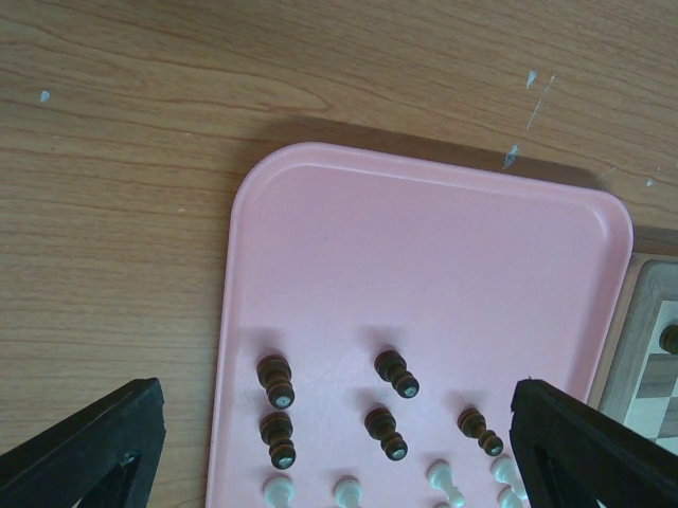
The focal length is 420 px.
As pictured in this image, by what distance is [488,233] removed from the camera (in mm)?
216

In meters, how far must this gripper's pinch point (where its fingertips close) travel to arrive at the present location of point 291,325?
0.10

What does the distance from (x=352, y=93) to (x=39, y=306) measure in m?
0.16

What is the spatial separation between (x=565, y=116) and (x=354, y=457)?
8.44 inches

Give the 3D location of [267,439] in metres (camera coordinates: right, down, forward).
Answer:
(-0.032, 0.087, 0.196)

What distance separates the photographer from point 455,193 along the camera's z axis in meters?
0.20

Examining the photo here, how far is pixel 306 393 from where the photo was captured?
0.683 ft

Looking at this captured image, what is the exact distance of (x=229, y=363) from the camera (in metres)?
0.19

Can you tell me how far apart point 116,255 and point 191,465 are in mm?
110

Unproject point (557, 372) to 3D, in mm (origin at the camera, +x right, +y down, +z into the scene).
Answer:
(138, 72, 255)

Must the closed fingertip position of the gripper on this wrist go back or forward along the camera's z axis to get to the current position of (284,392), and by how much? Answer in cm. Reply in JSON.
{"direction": "forward", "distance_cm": 8.1}

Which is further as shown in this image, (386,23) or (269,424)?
(269,424)

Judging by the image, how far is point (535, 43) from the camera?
0.20 meters

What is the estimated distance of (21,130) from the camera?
151 mm

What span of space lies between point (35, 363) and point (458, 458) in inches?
8.97

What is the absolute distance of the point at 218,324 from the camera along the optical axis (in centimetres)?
19.0

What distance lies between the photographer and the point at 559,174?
0.22m

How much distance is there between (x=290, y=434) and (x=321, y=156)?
0.13m

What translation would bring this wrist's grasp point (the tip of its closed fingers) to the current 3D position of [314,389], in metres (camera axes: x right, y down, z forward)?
(-0.011, 0.033, 0.114)

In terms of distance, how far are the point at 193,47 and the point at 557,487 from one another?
0.18 metres

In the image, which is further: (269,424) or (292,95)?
(269,424)

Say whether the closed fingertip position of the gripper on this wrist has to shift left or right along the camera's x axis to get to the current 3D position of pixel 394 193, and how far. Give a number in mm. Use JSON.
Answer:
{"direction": "right", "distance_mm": 27}

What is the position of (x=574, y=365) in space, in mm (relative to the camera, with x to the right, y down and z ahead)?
(149, 68, 254)

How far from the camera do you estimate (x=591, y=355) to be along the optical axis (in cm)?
24.8
